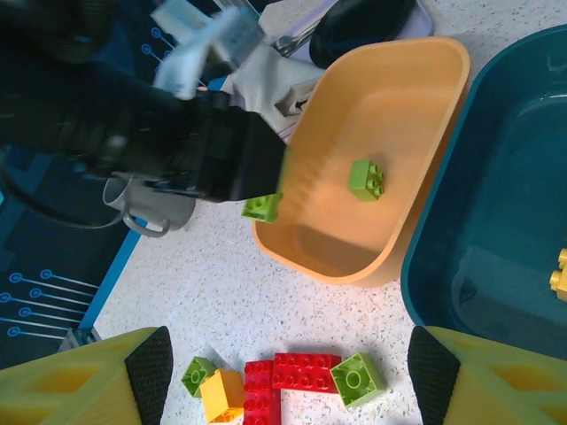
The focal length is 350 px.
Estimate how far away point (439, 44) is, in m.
0.30
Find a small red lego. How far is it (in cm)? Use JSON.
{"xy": [306, 372], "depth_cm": 31.2}
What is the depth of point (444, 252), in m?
0.28
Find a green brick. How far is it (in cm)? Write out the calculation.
Pixel: (359, 381)
Edge pixels: (338, 390), (376, 369)
Span in the image = sqrt((376 - 338)**2 + (390 - 369)**2) = 43 px
Physical span ~ 3.6 cm
Distance from the camera = focal length * physical span / span in the image = 350 * 3.6 / 43 = 29.3 cm
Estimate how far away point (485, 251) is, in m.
0.28
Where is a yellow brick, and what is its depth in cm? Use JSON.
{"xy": [223, 389], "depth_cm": 34.4}
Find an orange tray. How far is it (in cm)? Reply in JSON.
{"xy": [384, 105], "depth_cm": 39.8}
